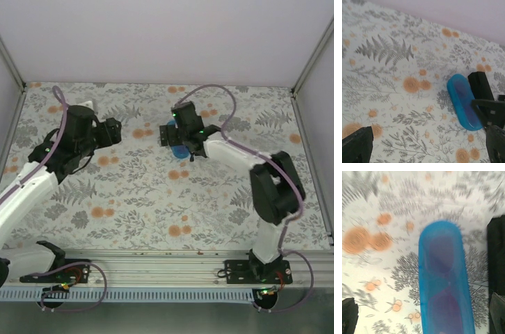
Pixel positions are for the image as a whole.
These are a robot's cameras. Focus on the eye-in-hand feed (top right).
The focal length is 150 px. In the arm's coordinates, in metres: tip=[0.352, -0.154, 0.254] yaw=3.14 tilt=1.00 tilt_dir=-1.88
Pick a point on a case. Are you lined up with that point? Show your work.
Case: at (462, 99)
Spot straight below the gripper: (377, 151)
Error right in the picture ≈ 0.196 m
Error up in the picture ≈ 0.128 m
Picture right, in the arm's axes = (cos(yaw), sin(yaw)) = (cos(3.14), sin(3.14)) = (-1.000, 0.002)
Picture up, in the arm's axes = (-sin(yaw), cos(yaw)) = (-0.002, -1.000)
Move = error right · picture right + error up · picture up = 0.196 · (-1.000, 0.002) + 0.128 · (-0.002, -1.000) = (-0.196, -0.128) m
Target = tip + move = (0.352, -0.154) + (-0.196, -0.128) = (0.156, -0.282) m
Distance to move = √((-0.196)² + (-0.128)²) = 0.234 m
Lined up (within 0.02 m)? 0.234 ≥ 0.02, so no
